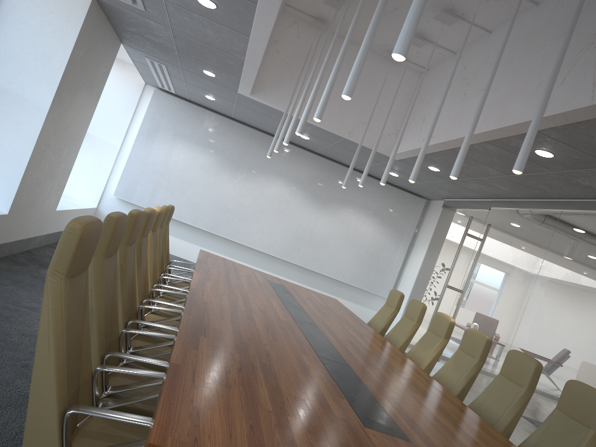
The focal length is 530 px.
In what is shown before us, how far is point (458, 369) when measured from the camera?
5299 mm

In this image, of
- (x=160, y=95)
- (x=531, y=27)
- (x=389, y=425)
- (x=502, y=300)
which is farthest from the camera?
(x=160, y=95)

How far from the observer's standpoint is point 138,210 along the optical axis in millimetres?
3924

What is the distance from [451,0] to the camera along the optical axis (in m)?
6.41

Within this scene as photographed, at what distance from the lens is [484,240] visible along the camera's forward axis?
938 cm

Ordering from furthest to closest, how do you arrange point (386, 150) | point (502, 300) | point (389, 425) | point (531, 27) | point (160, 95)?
point (160, 95) > point (386, 150) > point (502, 300) > point (531, 27) > point (389, 425)

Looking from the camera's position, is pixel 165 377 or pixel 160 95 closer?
pixel 165 377

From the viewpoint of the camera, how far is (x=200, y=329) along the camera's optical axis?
10.8 ft

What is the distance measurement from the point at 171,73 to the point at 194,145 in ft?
7.52

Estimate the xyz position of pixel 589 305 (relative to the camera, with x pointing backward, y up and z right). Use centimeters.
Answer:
(-645, -101, 357)

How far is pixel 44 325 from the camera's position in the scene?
2.18 m

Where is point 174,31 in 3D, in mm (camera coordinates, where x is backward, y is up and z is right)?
(-6704, 2449, -1575)

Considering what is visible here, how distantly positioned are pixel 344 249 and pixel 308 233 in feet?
3.09

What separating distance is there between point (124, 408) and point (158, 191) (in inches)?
349

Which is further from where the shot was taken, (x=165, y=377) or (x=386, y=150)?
(x=386, y=150)

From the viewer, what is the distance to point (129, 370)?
8.98ft

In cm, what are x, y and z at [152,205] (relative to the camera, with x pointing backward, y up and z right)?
(-1137, 39, -316)

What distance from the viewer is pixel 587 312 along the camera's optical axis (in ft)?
21.1

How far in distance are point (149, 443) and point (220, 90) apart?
815cm

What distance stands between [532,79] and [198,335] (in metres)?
4.26

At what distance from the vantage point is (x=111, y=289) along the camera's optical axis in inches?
129

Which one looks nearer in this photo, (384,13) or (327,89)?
(327,89)

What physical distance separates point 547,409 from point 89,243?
6.15 meters
